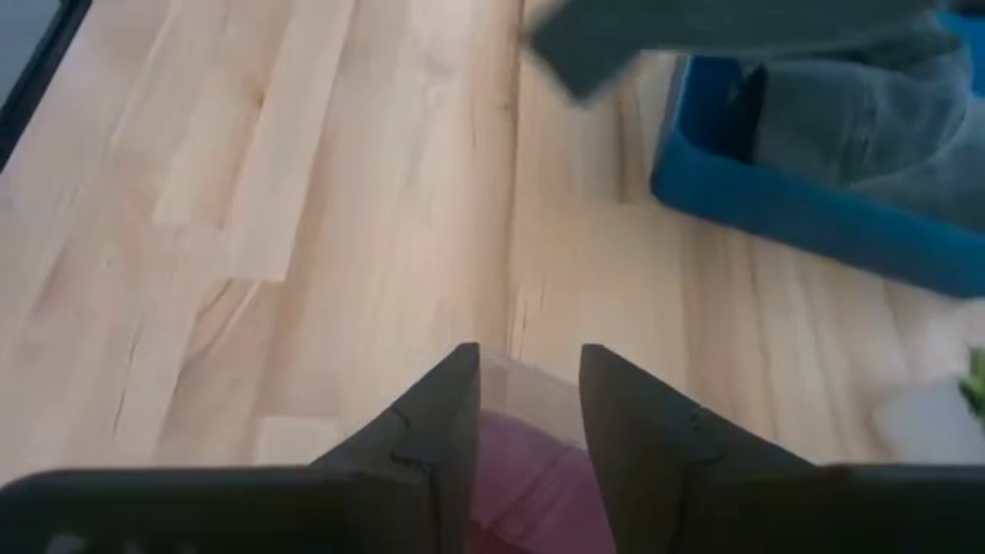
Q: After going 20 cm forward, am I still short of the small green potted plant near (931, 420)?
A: no
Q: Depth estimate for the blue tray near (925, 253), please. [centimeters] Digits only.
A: 29.4
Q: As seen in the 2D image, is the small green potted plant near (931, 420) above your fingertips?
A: no
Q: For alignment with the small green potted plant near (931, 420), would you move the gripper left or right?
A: right
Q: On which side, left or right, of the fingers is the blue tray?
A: right
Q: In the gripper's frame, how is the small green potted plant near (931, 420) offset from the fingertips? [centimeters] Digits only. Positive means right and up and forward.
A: 22.1, -10.4, 12.0
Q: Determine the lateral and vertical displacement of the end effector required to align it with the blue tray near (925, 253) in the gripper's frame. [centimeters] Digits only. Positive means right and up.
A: 25.0, -3.3
